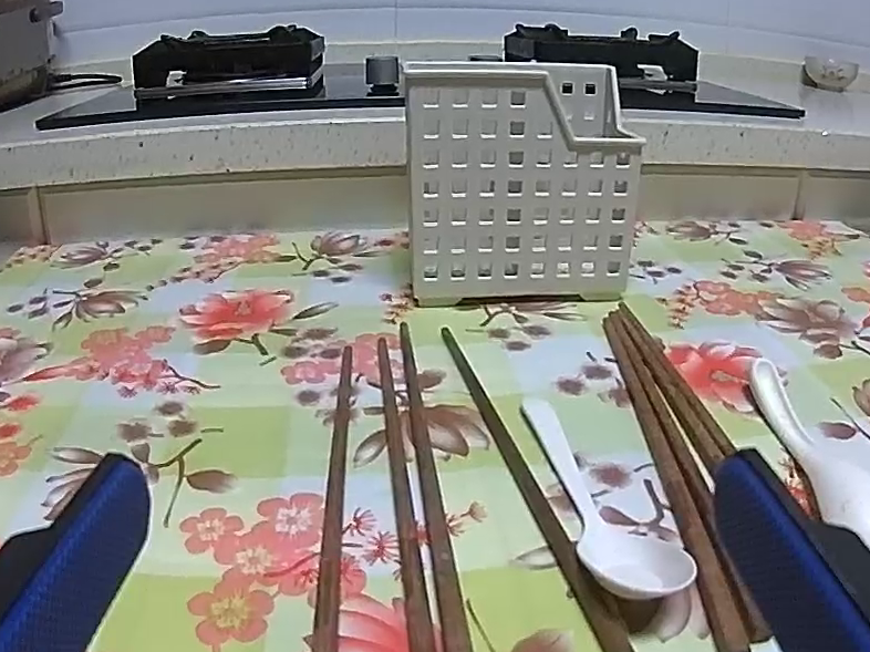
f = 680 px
If a person looks straight into the lens, is the small white spoon located at (634, 566) on their right side relative to the larger white spoon located at (835, 471)?
[a] yes
[b] no

a

Seen through the back of a slide of this image, which side holds the larger white spoon located at (835, 471), left or right?
[a] left
[b] right

a

